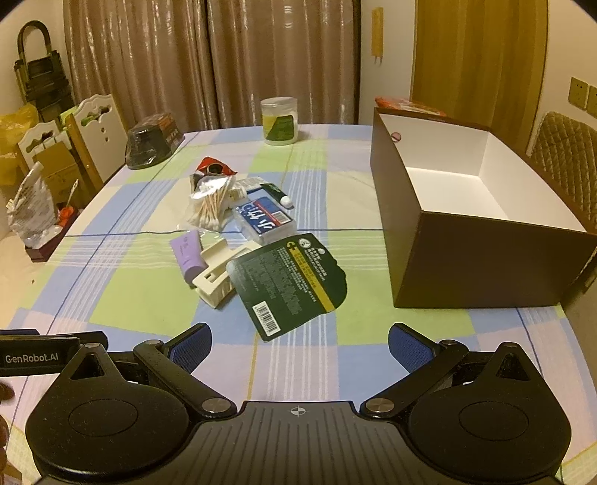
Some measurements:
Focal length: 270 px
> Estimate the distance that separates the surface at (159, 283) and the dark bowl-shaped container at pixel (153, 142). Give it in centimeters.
41.5 cm
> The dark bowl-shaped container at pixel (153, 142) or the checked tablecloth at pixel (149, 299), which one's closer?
the checked tablecloth
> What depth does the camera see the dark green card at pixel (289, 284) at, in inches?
10.8 in
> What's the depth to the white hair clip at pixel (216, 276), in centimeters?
28.8 cm
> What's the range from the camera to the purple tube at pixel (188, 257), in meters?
0.298 m
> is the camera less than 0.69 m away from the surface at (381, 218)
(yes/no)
yes
